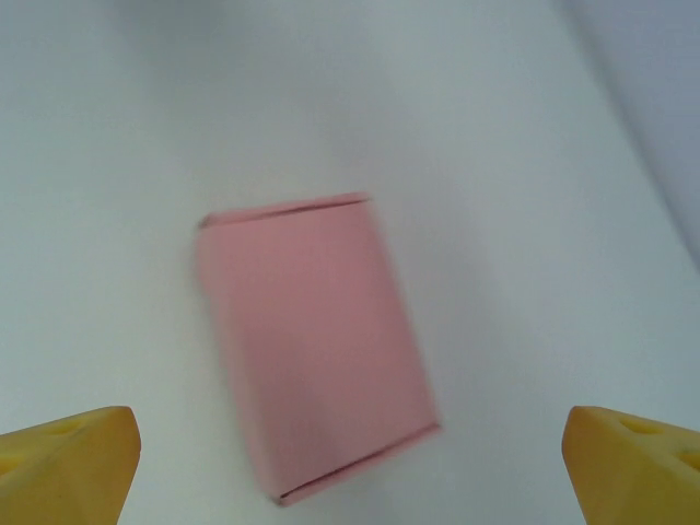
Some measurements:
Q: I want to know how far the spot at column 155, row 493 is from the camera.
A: I'd estimate 0.221 metres.
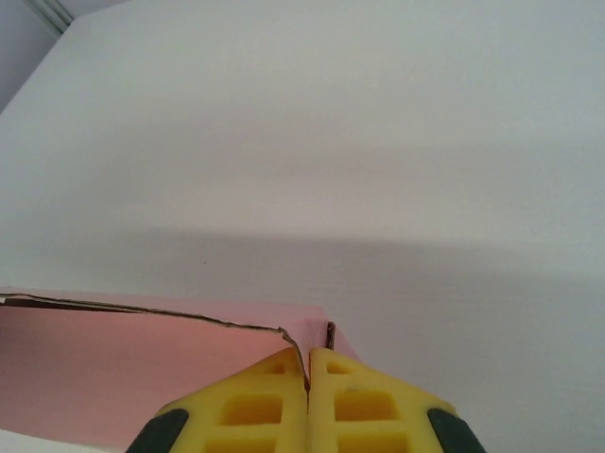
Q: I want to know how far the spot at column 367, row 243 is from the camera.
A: I'd estimate 0.225 metres.
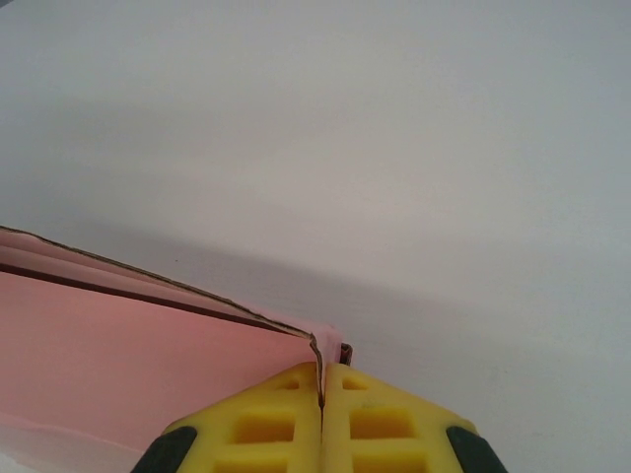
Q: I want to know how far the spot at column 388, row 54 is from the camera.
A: I'd estimate 0.378 metres.
